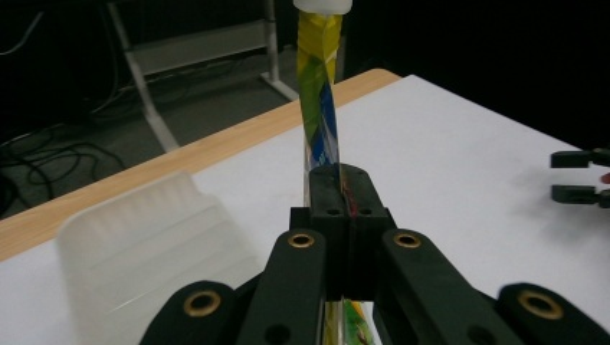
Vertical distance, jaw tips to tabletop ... 9 in
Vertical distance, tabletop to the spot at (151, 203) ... 3 in
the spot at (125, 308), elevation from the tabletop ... 2 in
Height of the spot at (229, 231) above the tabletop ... 2 in
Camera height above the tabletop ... 13 in
